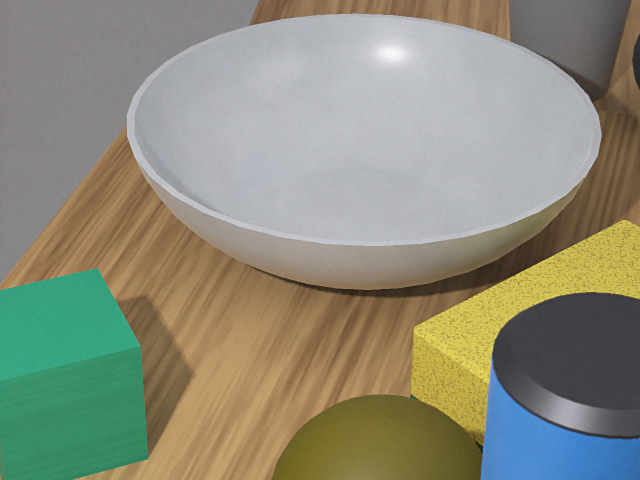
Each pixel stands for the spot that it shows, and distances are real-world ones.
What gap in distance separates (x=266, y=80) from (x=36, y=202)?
118.6 cm

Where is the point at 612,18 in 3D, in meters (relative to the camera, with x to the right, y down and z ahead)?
(0.135, -0.102, 0.715)

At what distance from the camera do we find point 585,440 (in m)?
0.34

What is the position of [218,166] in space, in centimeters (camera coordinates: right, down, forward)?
(-4.3, -3.1, 66.3)

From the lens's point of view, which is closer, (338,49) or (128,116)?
(128,116)

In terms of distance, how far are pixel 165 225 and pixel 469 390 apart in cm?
18.4

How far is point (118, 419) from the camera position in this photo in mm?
512

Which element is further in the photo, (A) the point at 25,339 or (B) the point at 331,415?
(A) the point at 25,339

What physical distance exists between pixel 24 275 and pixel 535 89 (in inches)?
9.07

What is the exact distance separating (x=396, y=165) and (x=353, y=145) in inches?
0.92

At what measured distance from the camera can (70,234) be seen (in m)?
0.64

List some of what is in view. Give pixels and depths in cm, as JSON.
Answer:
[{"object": "bowl", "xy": [363, 146], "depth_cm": 69.2}]

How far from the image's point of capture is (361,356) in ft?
1.89

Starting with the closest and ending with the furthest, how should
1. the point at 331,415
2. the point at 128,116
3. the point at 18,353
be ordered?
the point at 331,415
the point at 18,353
the point at 128,116

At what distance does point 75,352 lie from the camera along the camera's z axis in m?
0.50

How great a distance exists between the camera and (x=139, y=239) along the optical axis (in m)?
0.64

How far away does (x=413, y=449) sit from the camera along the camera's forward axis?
43.2 cm

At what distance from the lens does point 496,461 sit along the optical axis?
0.37m
